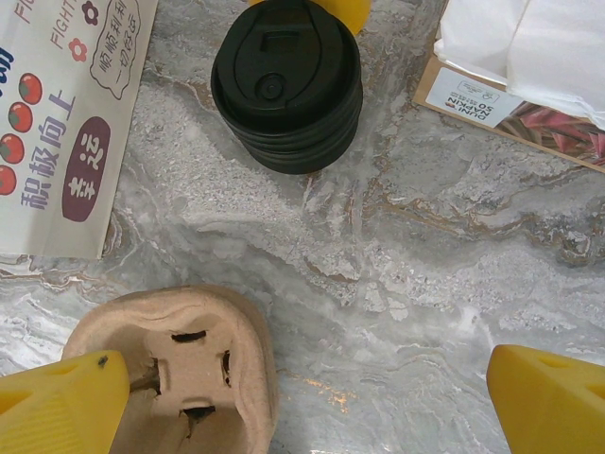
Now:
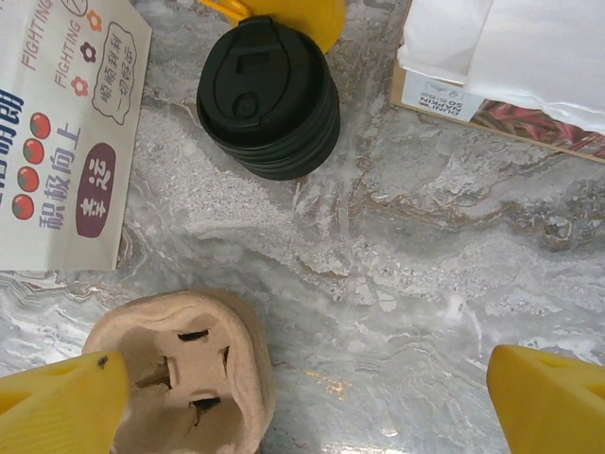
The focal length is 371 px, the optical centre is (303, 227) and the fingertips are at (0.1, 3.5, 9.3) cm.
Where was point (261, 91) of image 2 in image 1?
[288, 73]
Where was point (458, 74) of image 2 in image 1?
[498, 75]
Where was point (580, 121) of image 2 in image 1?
out of view
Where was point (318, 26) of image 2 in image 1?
[344, 11]
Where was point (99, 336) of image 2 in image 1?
[86, 333]
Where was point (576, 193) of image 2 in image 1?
[595, 209]
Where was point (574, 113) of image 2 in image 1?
out of view
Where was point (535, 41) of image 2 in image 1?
[569, 49]
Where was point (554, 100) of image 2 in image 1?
[602, 109]
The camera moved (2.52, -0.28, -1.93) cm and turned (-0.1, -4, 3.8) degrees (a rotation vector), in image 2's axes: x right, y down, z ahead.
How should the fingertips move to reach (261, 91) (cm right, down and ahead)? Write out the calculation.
Match in image 1: (288, 73)
Lens distortion: small
Corrected for the turn = (288, 73) rotated by (0.1, 4, -3.8) degrees = (304, 73)
Parallax in x = 304 − 261 = 43 px
Pixels from centre = 304 − 303 = 1 px
Depth = (focal length × move right − pixels from centre × move ahead) / parallax = (371 × 2.52 − 1 × (-1.93)) / 43 = (934.92 − (-1.93)) / 43 = 936.85 / 43 = 21.8 cm
Right of the camera = (x − centre x) × depth / focal length = (261 − 303) × 21.8 / 371 = -2.5 cm
Down from the camera = (y − centre y) × depth / focal length = (91 − 227) × 21.8 / 371 = -8.0 cm
Offset = (right, down, depth) − fingertips = (-2.5, -8.0, 21.8) − (0.1, 3.5, 9.3) = (-2.6, -11.5, 12.5) cm
Between the fingers? no
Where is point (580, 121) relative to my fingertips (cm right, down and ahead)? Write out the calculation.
Match in image 1: out of view, so can't triangulate
Depth by eye ≈ 18.2 cm
Right of the camera ≈ 13.8 cm
Down from the camera ≈ -5.3 cm
Offset = (right, down, depth) − fingertips = (13.8, -5.3, 18.2) − (0.1, 3.5, 9.3) = (13.7, -8.8, 8.9) cm
Between the fingers? no
